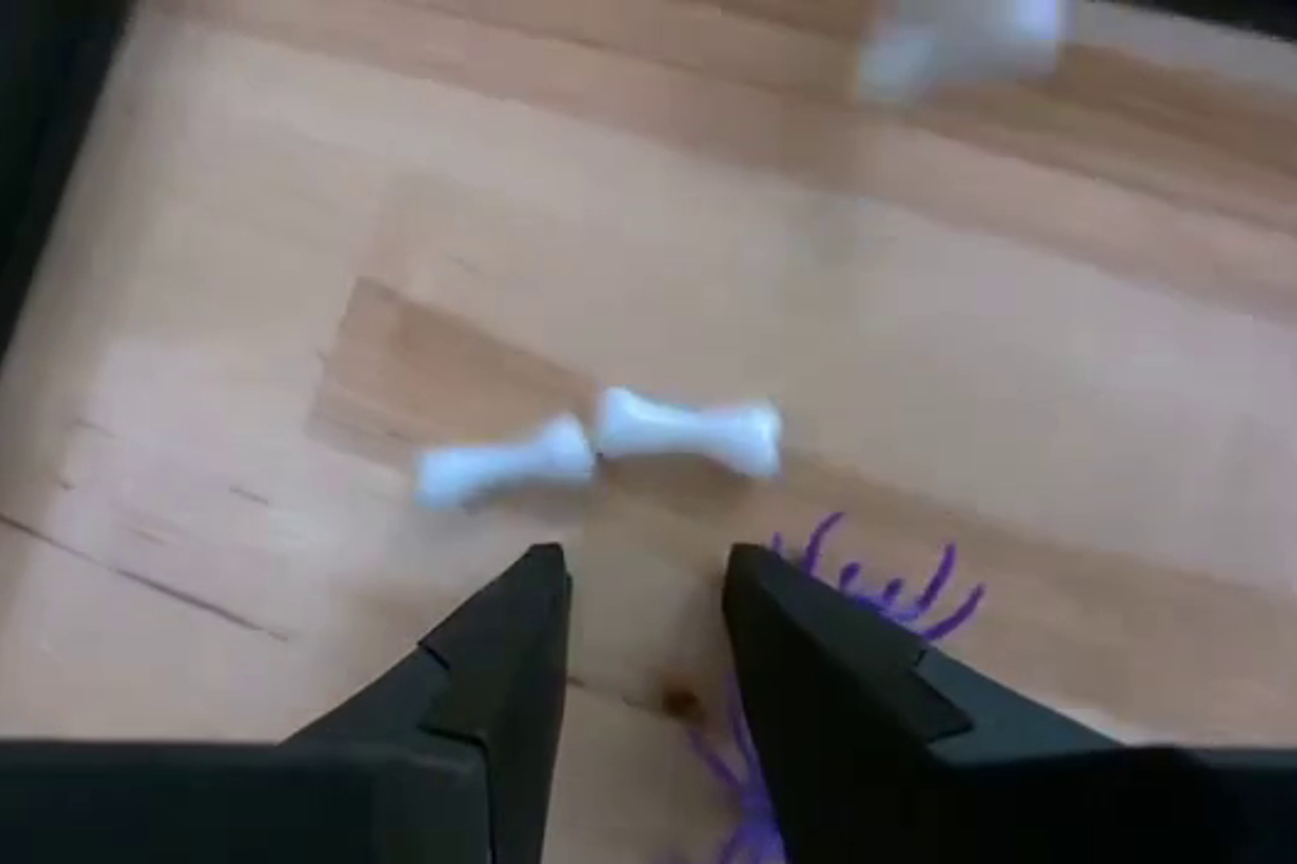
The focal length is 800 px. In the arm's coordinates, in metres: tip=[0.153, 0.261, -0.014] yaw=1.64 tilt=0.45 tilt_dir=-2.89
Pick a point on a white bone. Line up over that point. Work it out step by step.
White bone: pixel (727, 434)
Spot straight below the gripper: (661, 588)
Gap right in the picture ≈ 0.008 m
Gap up in the picture ≈ 0.020 m
Picture right, in the arm's axes = (cos(yaw), sin(yaw)) = (cos(1.64), sin(1.64)) = (-0.069, 0.998)
Picture up, in the arm's axes = (-sin(yaw), cos(yaw)) = (-0.998, -0.069)
Move = gap right · picture right + gap up · picture up = 0.008 · (-0.069, 0.998) + 0.020 · (-0.998, -0.069) = (-0.021, 0.007) m
New position = tip + move = (0.153, 0.261) + (-0.021, 0.007) = (0.132, 0.268) m
Length of the move = √((-0.021)² + 0.007²) = 0.022 m
Lined up before moving (within 0.02 m)? 0.022 ≥ 0.02, so no
